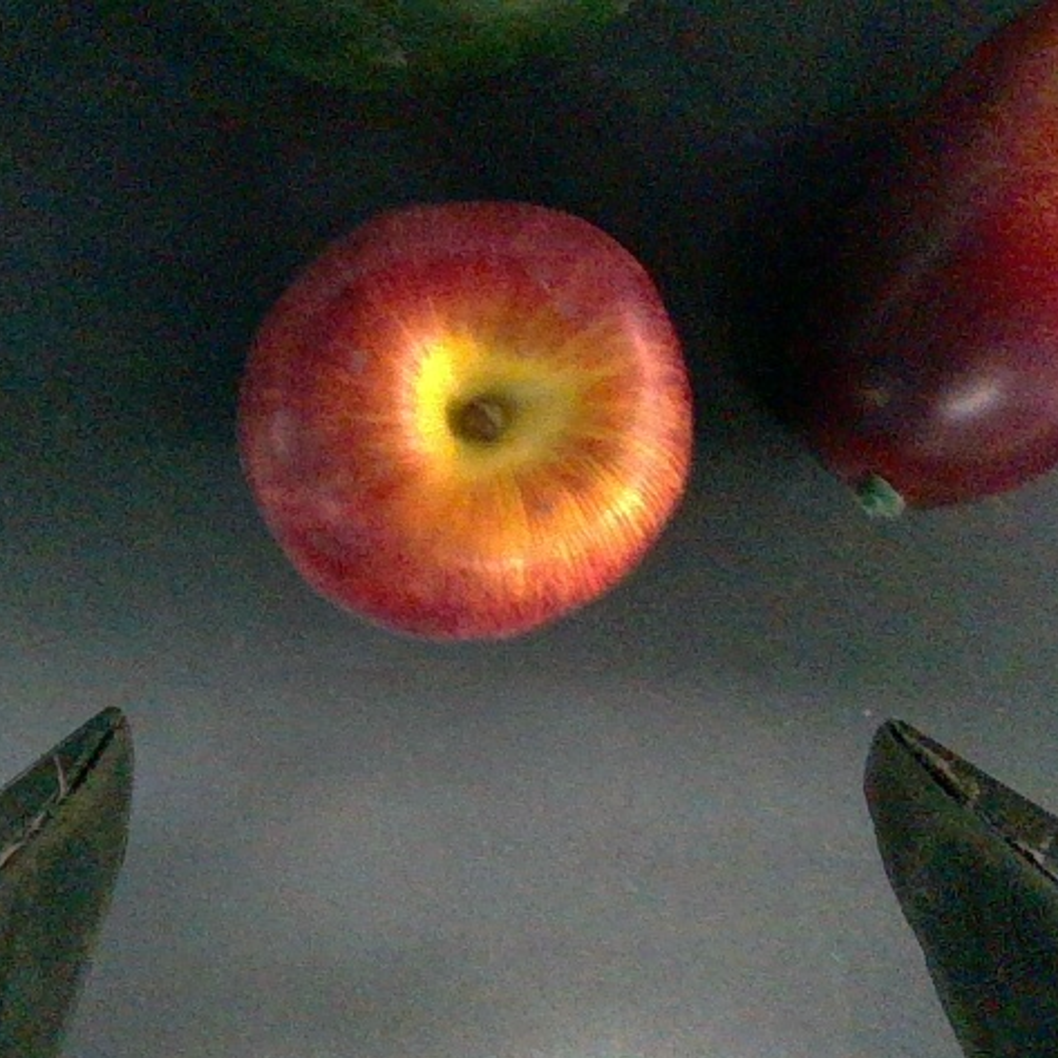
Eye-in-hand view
Taking image rows numbered from the top, is the row of the apple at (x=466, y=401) minus the row of the green fruit at (x=343, y=43) positive or negative?
a: positive b: negative

a

Which side should I shove the green fruit at (x=343, y=43) from, right or left, so it slides out of the frame across the closer side edge?
a: right b: left

a

Turn the image upside down: which of the apple or the green fruit at (x=343, y=43) would now appear lower?
a: the green fruit b: the apple

a

